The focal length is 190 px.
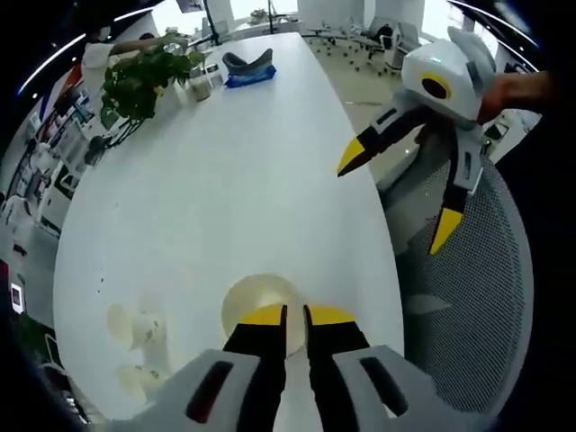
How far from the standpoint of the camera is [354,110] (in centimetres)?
161.9

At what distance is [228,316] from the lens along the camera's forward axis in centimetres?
12.9

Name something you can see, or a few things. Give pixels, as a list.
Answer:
- mesh chair [476,297]

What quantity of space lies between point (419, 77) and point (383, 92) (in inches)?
96.56

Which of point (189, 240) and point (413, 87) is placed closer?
point (413, 87)

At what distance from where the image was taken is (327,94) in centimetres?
44.5

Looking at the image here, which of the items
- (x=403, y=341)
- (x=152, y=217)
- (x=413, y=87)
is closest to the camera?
(x=413, y=87)

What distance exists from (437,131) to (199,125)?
1.720 feet

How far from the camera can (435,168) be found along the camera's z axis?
0.188 metres

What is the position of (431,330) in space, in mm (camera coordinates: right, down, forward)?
(198, 166, 178)

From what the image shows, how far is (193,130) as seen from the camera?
422 mm

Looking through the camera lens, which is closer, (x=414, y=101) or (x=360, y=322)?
(x=414, y=101)

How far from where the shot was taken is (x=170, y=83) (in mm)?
428

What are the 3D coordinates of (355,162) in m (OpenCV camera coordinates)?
(0.069, -0.058, 0.199)

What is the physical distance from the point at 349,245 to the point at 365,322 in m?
0.113

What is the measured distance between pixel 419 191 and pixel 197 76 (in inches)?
26.93

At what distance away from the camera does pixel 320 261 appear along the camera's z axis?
254 millimetres

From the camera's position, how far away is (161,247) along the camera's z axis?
10.98 inches
